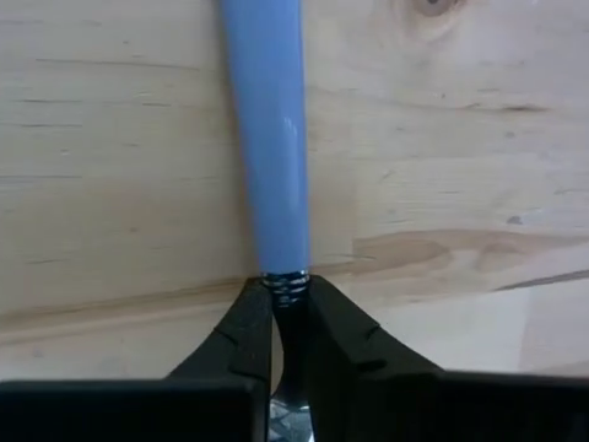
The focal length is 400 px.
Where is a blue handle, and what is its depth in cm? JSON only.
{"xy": [261, 20], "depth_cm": 8.1}
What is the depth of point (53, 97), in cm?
8.2
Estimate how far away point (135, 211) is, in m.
0.091
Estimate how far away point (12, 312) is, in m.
0.092
